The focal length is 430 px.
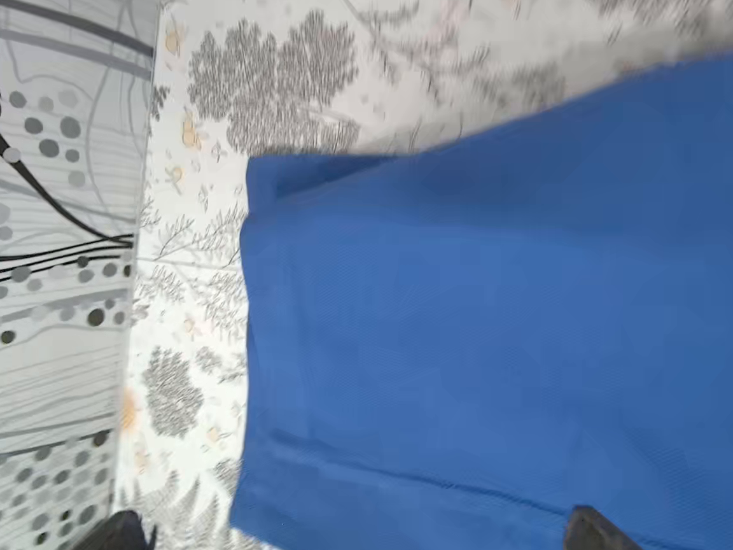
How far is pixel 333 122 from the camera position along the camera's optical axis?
24.2cm

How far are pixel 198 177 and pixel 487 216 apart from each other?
0.19 meters

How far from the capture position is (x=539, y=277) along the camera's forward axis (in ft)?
0.64

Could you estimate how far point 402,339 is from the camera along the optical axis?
8.84 inches

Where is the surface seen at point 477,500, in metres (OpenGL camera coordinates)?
(0.056, -0.106, -0.218)

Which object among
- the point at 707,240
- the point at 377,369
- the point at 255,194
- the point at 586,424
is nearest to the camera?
the point at 707,240

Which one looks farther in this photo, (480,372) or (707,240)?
(480,372)

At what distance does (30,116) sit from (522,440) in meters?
0.36

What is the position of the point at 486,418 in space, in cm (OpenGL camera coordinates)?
(5.9, -6.6, -21.3)

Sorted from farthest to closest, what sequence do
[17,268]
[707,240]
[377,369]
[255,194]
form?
[17,268]
[255,194]
[377,369]
[707,240]

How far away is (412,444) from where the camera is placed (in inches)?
9.03

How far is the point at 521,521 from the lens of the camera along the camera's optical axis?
0.21m

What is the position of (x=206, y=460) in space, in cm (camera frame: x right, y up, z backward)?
(-11.3, -12.3, -29.5)

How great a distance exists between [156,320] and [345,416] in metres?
0.16

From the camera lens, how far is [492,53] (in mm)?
209

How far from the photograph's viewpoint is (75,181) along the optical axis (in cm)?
31.7

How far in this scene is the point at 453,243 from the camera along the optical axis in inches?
7.93

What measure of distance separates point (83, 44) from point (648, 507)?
1.389 ft

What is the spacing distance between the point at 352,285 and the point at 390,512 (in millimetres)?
121

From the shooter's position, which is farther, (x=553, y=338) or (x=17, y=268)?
(x=17, y=268)

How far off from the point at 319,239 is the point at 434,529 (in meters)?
0.16

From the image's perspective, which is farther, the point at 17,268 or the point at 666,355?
the point at 17,268

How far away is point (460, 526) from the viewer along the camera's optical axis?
0.22 metres
